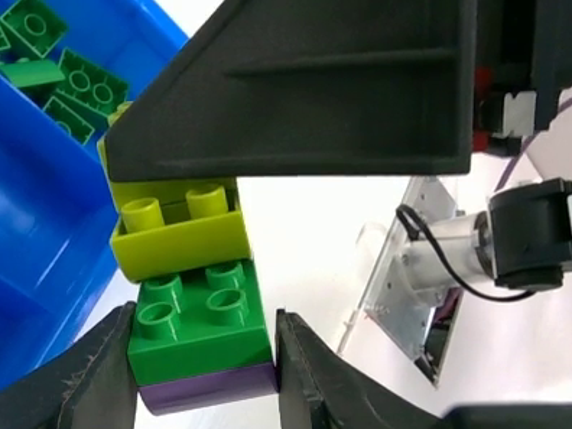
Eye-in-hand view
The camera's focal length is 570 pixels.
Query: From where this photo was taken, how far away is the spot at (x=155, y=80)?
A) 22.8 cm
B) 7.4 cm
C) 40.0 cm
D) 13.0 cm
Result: D
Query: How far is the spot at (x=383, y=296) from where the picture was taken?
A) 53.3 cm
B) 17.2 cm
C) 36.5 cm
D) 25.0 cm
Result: A
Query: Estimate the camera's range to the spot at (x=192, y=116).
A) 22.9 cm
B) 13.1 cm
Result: B
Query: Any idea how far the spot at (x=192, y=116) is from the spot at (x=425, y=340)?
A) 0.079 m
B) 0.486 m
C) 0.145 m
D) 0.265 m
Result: B
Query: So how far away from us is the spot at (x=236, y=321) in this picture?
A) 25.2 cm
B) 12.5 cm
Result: B
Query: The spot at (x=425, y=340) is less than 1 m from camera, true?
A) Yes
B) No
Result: A
